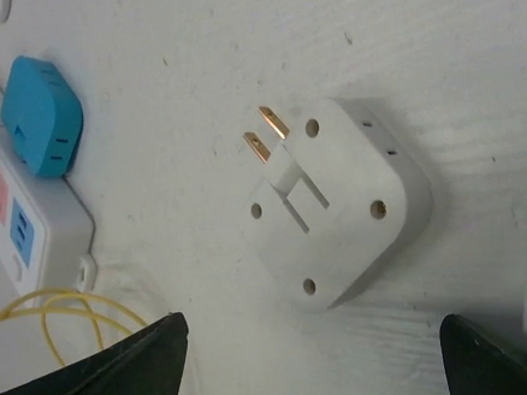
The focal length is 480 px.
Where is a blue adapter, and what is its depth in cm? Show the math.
Location: (41, 115)
Edges: (29, 168), (54, 66)
Size in pixels = √((54 - 29)² + (168 - 66)²) = 105 px
Physical size ≈ 6.4 cm
Depth = focal length · physical size / size in pixels = 480 · 6.4 / 105 = 29.3 cm
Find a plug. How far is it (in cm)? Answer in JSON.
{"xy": [341, 199], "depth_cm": 15.0}
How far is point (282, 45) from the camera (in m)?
0.17
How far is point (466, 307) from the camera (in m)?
0.15
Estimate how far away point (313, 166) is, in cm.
15.5
